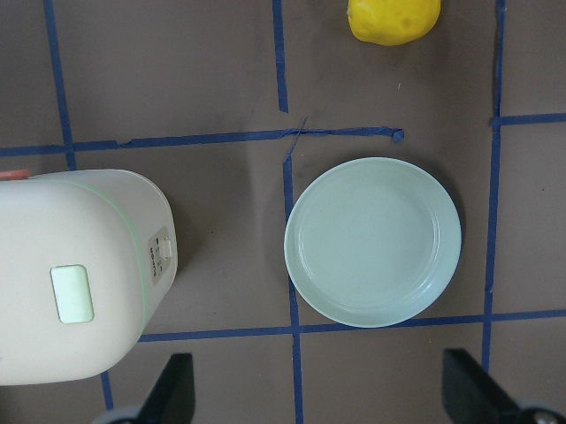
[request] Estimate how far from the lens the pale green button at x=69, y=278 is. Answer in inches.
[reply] Estimated at 11.7 inches.
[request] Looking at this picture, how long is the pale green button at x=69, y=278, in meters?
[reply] It's 0.044 meters long.
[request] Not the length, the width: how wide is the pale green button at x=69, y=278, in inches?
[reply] Roughly 1.0 inches.
